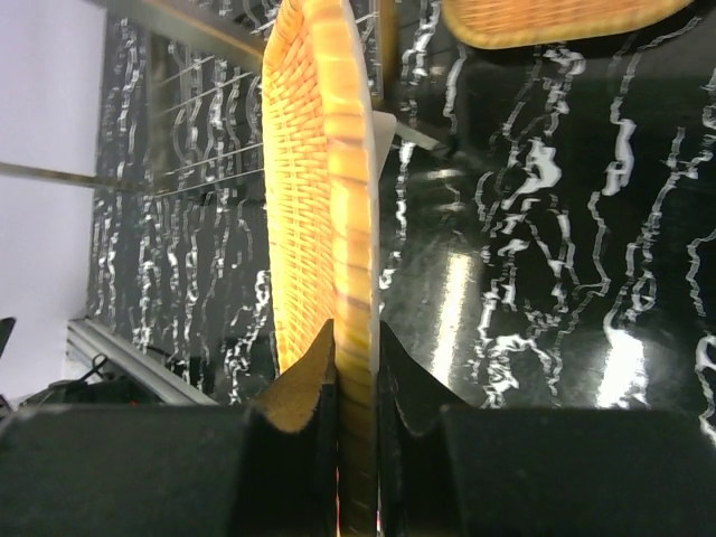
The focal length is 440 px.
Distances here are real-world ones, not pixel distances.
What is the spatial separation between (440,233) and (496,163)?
0.245ft

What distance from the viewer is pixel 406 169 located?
1.345 ft

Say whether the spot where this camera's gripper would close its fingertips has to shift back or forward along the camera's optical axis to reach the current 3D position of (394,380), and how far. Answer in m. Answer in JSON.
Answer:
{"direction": "back", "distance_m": 0.058}

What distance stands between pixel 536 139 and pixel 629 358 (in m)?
0.174

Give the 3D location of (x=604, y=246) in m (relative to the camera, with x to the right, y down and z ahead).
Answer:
(0.172, -0.019, 0.309)

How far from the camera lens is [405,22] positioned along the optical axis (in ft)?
1.333

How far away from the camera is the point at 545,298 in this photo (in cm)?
33.5

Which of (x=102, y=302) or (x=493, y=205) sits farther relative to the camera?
(x=102, y=302)

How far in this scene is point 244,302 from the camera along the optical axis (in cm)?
56.6

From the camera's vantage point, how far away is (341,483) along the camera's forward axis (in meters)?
0.106

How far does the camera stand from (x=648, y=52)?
290 mm

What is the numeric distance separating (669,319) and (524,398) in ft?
0.388

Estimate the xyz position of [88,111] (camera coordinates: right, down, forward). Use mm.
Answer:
(-544, -322, 862)

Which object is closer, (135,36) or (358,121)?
(358,121)

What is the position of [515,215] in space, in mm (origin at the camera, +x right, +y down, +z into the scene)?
(121, -46, 348)

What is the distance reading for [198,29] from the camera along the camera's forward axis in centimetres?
19.3

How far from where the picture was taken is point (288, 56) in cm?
19.0

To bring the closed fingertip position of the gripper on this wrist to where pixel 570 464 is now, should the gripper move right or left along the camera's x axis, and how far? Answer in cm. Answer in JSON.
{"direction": "right", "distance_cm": 1.7}

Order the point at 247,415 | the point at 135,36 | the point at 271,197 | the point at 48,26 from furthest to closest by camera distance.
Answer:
1. the point at 48,26
2. the point at 135,36
3. the point at 271,197
4. the point at 247,415

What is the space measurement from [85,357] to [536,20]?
38.39 inches

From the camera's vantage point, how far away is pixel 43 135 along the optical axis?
0.839m

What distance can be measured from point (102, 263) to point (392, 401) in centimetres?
90.9

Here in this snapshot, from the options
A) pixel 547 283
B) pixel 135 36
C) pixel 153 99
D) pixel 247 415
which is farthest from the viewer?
pixel 135 36

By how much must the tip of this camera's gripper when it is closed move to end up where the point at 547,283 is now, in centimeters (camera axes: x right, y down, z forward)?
(14.3, -1.1, 18.4)

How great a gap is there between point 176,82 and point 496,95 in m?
0.515

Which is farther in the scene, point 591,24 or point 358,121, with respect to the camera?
point 591,24

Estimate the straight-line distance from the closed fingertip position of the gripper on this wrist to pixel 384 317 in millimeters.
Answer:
282
